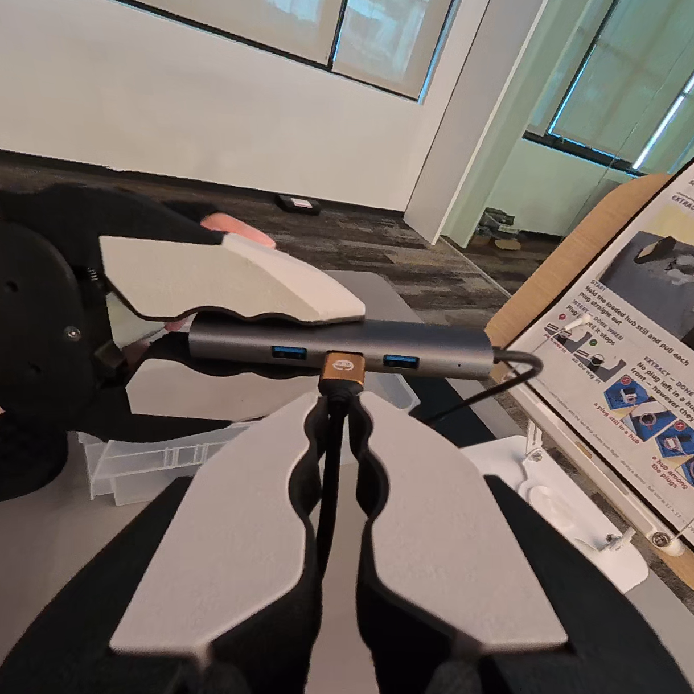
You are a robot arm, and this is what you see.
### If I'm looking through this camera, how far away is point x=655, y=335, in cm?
41 cm

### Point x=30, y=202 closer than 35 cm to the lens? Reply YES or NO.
YES

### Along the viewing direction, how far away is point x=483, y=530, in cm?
8 cm

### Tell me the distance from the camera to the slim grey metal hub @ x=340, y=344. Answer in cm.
17 cm

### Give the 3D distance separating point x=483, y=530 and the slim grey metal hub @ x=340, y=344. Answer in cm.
10 cm

